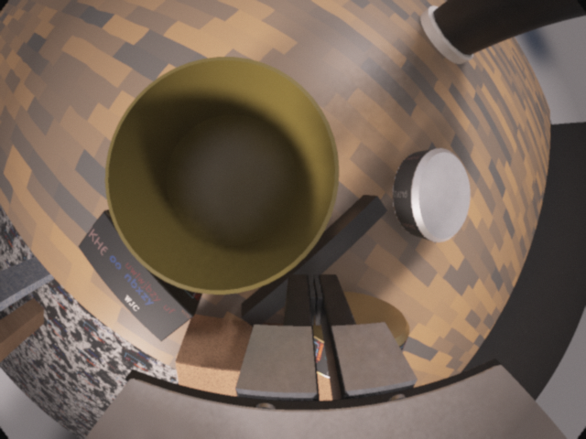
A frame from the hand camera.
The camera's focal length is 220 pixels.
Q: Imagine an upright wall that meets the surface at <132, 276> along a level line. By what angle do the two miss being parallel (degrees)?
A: 90°
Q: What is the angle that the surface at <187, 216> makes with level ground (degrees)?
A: 0°
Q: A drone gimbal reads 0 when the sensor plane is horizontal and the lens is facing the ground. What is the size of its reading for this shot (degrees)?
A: 14°
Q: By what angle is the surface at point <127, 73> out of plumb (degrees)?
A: 90°
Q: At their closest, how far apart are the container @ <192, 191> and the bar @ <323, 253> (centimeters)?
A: 2.8 centimeters
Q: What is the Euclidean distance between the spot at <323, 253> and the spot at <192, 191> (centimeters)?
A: 10.7 centimeters
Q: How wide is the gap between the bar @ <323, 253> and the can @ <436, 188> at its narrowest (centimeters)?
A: 2.0 centimeters
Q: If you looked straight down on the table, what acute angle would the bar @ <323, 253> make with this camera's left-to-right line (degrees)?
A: 40°
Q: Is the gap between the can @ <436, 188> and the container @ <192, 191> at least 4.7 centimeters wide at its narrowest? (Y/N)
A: Y
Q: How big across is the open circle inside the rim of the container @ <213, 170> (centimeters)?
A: 10.1 centimeters
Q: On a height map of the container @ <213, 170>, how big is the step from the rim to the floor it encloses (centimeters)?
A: 7.7 centimeters
